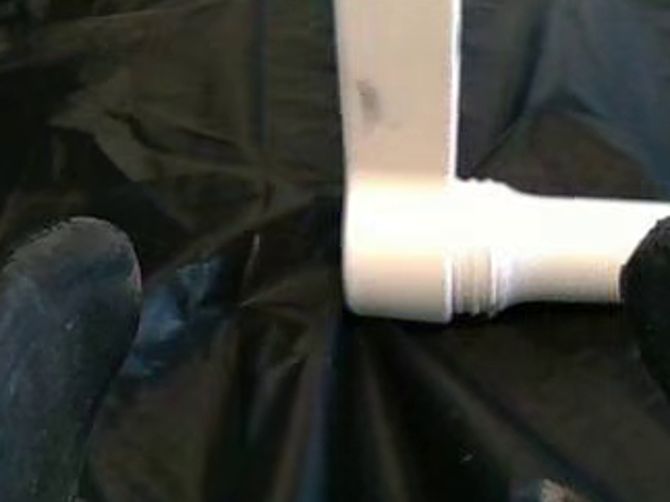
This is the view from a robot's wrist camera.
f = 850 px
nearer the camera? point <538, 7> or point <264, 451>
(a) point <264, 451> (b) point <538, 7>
a
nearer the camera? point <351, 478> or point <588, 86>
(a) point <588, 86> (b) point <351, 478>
b
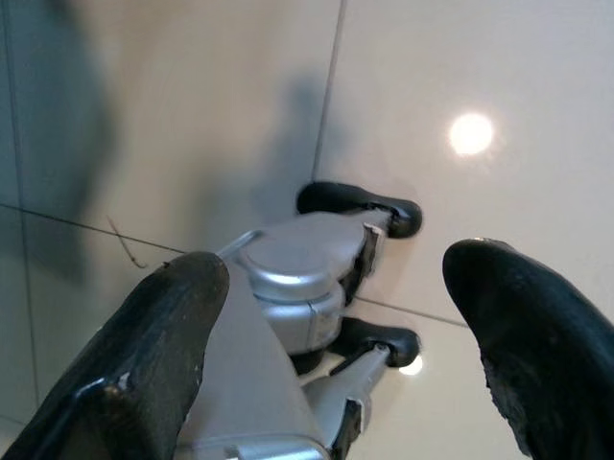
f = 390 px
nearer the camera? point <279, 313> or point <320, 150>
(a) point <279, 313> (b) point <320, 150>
a
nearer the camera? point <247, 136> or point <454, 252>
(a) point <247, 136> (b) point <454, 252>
b
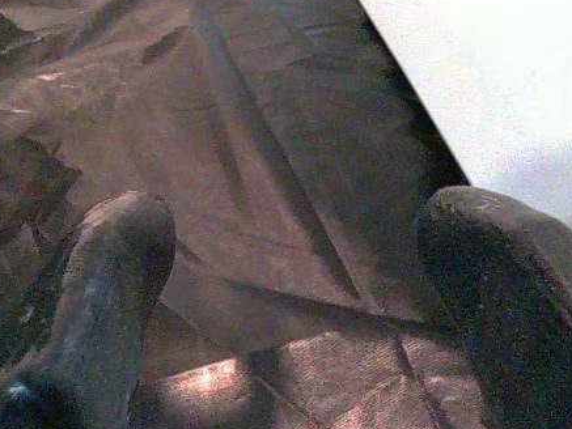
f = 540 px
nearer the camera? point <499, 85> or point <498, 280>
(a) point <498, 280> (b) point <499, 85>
a
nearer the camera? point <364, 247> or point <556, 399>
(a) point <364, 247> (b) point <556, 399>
b
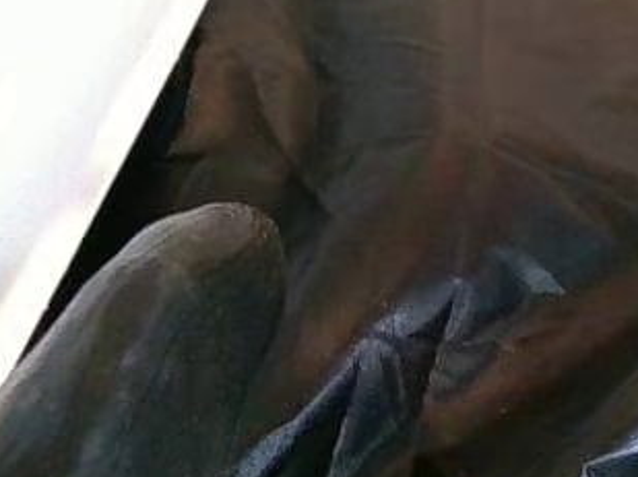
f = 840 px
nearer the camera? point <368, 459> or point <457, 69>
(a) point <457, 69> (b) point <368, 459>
b
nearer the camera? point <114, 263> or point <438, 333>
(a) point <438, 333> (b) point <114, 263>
b
